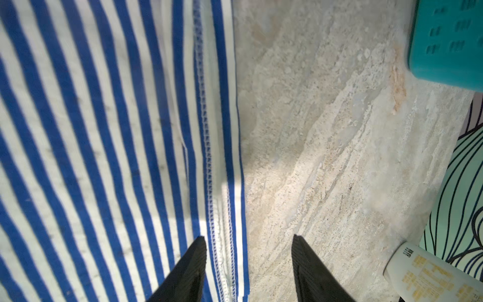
(1) What lateral offset separates the striped cloth @ column 121, row 172 from the gripper's fingertips? Report lengths in inches. Use a full sentence.
Solution: Measured sideways from the fingers, the position of the striped cloth @ column 121, row 172 is 2.6 in left.
(2) How far must you still advance to be level with the striped cloth @ column 121, row 172? Report lengths in inches. Use a full sentence.
Solution: The forward offset of the striped cloth @ column 121, row 172 from the gripper's fingertips along the gripper's pointing direction is 0.6 in.
(3) To center the gripper's aim on the teal basket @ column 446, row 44, which vertical direction in the camera picture? Use a full sentence.
Solution: In the gripper's camera frame, the direction toward the teal basket is up.
(4) What is the forward (approach-axis) distance from the jaw tips to the teal basket? Report lengths in inches. Use a full sentence.
Solution: The gripper's remaining advance to be level with the teal basket is 2.8 in.
(5) How far left or right should I steer the arm to line up with the teal basket? Report lengths in inches. Use a full sentence.
Solution: The arm's lateral step to align the jaws with the teal basket is 5.5 in right.
(6) My camera shows the striped cloth @ column 121, row 172; should I move up or down in this frame to point straight at it? Use a full sentence.
Solution: Going by the hand-eye camera, the hand must shift toward the striped cloth @ column 121, row 172 up.
